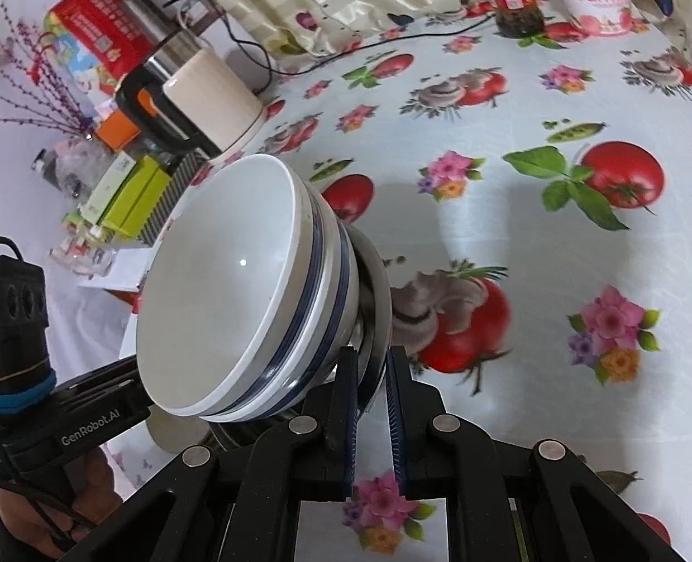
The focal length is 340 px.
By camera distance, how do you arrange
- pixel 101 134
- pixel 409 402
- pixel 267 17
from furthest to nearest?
pixel 101 134
pixel 267 17
pixel 409 402

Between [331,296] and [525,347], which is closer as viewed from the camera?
[331,296]

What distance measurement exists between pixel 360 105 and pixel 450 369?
341mm

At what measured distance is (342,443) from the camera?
7.5 cm

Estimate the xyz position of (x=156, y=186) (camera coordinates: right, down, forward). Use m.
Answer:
(-0.376, -0.182, 0.584)

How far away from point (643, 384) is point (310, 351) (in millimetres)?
171

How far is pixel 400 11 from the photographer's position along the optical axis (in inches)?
17.07

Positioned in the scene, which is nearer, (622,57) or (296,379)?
(296,379)

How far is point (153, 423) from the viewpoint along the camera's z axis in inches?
11.20

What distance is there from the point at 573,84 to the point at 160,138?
0.54 meters

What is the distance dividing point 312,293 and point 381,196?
20.6cm

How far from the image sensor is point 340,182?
33.4 cm

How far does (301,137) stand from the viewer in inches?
16.89

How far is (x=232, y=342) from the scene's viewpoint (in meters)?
0.16

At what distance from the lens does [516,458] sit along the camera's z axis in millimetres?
65

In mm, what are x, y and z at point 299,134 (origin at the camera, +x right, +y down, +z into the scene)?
(-66, -201, 439)

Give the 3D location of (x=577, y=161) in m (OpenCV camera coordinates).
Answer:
(0.170, -0.088, 0.201)

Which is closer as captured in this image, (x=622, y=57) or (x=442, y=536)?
(x=442, y=536)

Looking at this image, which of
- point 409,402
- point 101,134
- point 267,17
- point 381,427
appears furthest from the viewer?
point 101,134

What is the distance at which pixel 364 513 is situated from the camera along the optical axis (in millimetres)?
178

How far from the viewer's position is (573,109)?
0.723ft

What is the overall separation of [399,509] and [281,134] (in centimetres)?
48.0

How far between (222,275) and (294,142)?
32.7 cm
